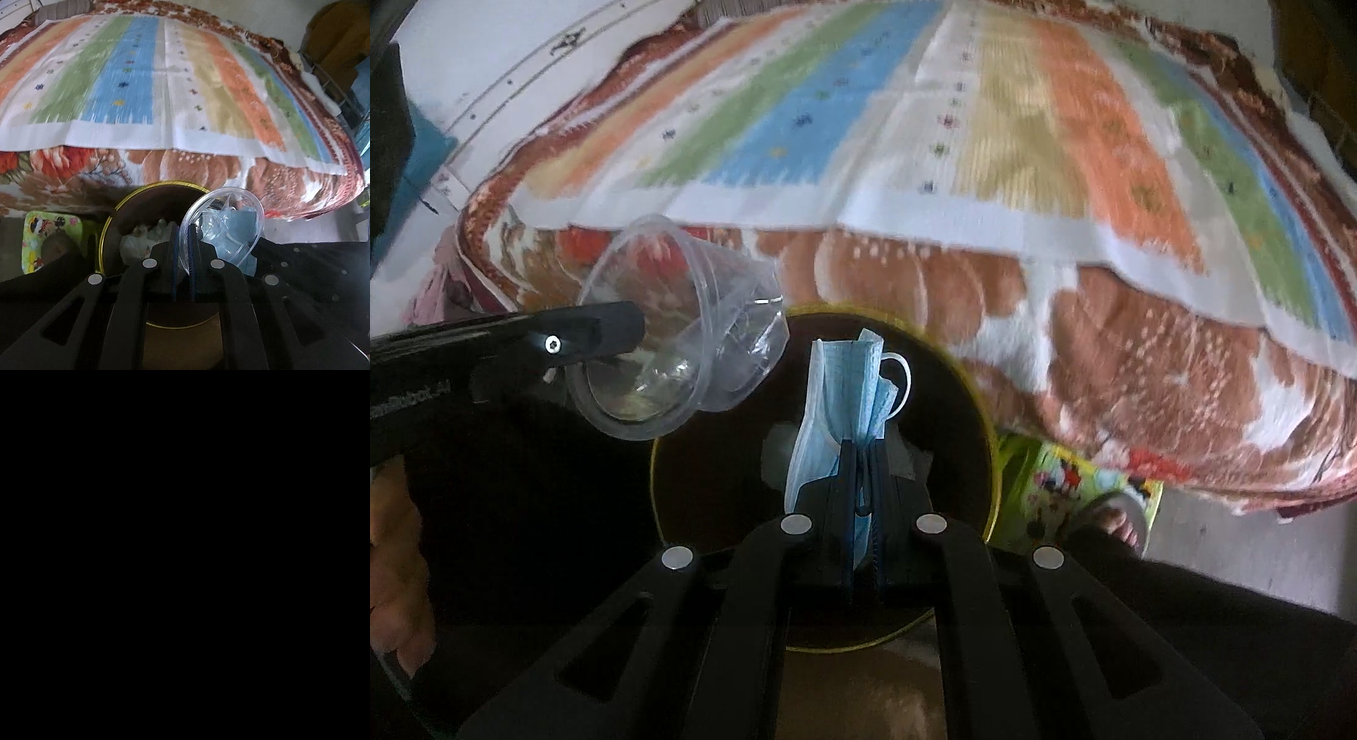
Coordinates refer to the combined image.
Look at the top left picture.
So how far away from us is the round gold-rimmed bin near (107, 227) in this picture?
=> Roughly 23.0 cm.
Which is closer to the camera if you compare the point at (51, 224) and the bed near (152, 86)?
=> The bed near (152, 86).
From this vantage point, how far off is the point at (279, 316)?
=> Roughly 4.2 cm.
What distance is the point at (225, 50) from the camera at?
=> Roughly 56.2 cm.
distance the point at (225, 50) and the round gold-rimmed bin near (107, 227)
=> Roughly 76.5 cm.
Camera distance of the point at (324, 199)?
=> Roughly 44.2 cm.
